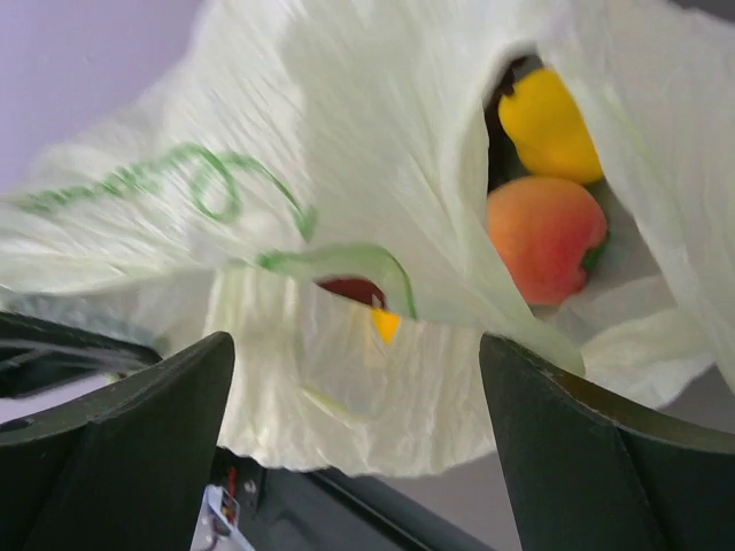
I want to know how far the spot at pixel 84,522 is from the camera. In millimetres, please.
69 millimetres
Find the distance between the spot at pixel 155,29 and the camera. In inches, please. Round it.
31 inches
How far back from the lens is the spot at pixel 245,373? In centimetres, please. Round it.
17 centimetres
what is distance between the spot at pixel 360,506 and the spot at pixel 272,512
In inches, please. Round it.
6 inches
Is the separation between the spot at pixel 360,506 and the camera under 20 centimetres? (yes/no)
no
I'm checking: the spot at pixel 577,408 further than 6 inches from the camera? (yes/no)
no
